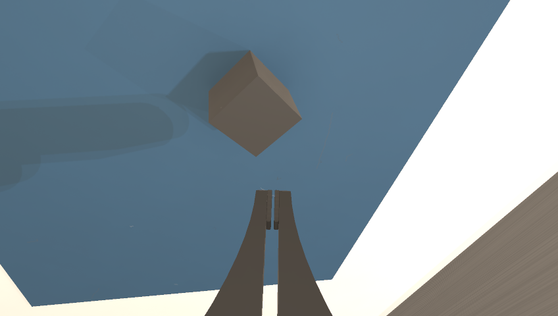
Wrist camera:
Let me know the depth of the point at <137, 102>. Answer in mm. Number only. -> 162
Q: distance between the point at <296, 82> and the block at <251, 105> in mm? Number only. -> 48
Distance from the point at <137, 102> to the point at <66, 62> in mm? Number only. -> 37
